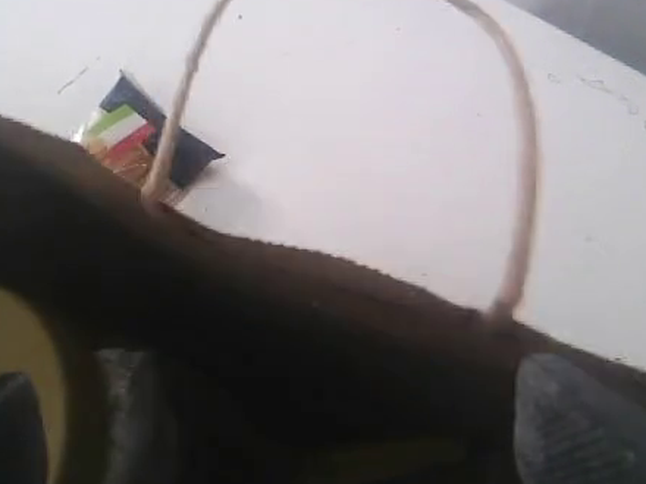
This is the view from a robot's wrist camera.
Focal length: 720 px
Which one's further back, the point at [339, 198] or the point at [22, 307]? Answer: the point at [339, 198]
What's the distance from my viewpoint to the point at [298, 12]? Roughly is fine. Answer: 54 cm
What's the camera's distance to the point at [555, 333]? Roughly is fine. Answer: 43 cm
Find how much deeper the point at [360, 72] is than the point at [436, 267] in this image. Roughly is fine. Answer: 7 cm
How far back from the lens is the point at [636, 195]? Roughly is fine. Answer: 48 cm
